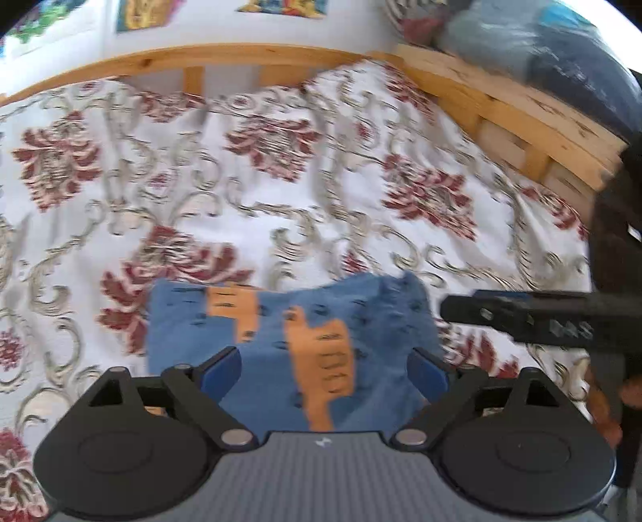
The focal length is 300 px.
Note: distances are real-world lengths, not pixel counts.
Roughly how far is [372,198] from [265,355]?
306 mm

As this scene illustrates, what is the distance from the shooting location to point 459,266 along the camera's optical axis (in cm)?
34.0

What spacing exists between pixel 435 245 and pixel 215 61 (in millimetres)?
609

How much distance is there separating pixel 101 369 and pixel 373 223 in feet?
1.138

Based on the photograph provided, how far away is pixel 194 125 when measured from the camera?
0.448m

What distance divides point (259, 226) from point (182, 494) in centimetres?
32.7

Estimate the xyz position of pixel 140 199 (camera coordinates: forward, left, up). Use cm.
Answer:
(33.0, 24.0, 10.3)

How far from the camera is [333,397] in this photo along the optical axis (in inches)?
7.61

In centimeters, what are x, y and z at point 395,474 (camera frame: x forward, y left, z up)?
(4.6, -1.3, -3.7)

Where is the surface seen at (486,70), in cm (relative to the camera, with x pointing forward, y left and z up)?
(48.6, -37.5, 47.5)

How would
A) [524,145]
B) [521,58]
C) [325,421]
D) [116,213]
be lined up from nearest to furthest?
[325,421], [116,213], [521,58], [524,145]

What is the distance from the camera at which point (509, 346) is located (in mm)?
277

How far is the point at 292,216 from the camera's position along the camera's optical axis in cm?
36.5

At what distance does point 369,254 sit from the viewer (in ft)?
1.132

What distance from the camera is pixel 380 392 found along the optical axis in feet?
0.650

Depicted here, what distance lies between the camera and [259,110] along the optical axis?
0.526 metres

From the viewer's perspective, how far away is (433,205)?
433 millimetres

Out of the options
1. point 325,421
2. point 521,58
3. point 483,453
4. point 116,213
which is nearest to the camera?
point 483,453

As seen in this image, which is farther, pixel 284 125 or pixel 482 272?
pixel 284 125

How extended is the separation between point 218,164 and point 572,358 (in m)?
0.529

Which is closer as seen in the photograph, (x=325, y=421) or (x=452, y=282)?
(x=325, y=421)

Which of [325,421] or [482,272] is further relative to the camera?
[482,272]

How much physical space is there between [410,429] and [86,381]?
0.244 meters
